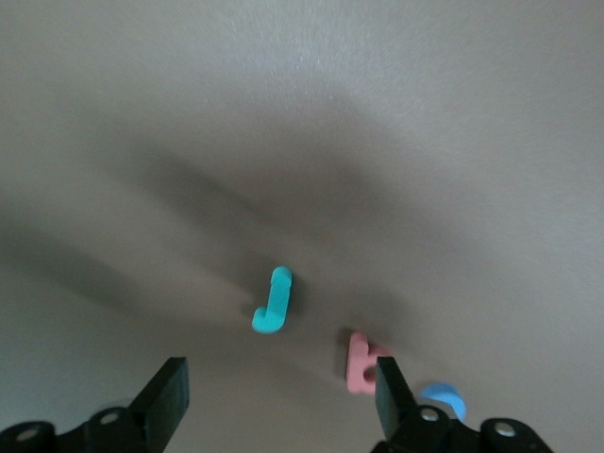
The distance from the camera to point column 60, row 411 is 20.2 cm.
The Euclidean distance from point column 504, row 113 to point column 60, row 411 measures 26.9 cm.
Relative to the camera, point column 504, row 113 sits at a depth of 15.0 cm.
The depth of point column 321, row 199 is 16.2 cm.
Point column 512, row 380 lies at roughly 19.6 cm from the camera.
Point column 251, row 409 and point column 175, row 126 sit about 15.3 cm from each other.
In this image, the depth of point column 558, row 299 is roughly 17.9 cm.
